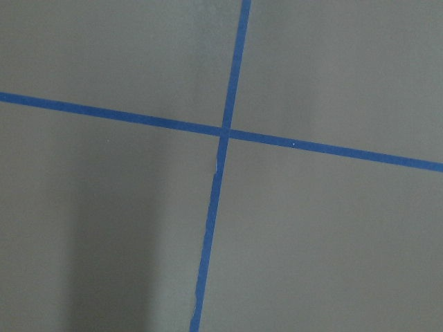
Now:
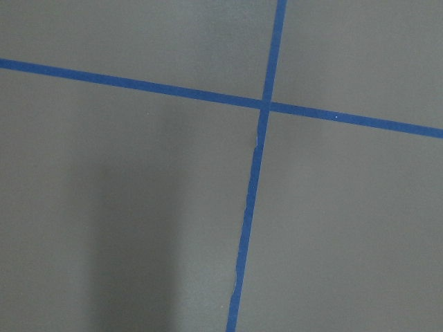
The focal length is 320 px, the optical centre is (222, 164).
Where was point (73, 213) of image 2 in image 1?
[37, 237]
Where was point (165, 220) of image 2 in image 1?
[127, 244]
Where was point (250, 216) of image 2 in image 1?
[210, 239]
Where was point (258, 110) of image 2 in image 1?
[218, 137]
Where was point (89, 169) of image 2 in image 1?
[53, 194]
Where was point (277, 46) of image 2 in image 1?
[236, 76]
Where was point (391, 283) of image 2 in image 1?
[345, 302]
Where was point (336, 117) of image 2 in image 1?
[292, 144]
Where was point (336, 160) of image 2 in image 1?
[293, 185]
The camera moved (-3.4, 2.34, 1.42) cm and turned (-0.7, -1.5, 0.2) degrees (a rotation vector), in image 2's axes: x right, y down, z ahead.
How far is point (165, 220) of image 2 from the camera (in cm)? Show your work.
Same point in image 1: (127, 244)
Lens distortion: small
Corrected for the turn = (127, 244) rotated by (0.7, 1.5, -0.2) degrees = (137, 240)
Shift in x = 137 - 165 = -28 px
Pixels from centre = 137 - 222 = -85 px
Depth = (focal length × move right - pixels from centre × move ahead) / shift = (320 × (-3.4) - (-85) × 1.42) / (-28) = (-1088 - (-120.7)) / (-28) = -967.3 / (-28) = 34.5 cm
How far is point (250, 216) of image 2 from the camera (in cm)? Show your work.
Same point in image 1: (210, 239)
Lens distortion: small
Corrected for the turn = (210, 239) rotated by (0.7, 1.5, -0.2) degrees = (219, 235)
Shift in x = 219 - 250 = -31 px
Pixels from centre = 219 - 222 = -3 px
Depth = (focal length × move right - pixels from centre × move ahead) / shift = (320 × (-3.4) - (-3) × 1.42) / (-31) = (-1088 - (-4.26)) / (-31) = -1083.74 / (-31) = 35.0 cm
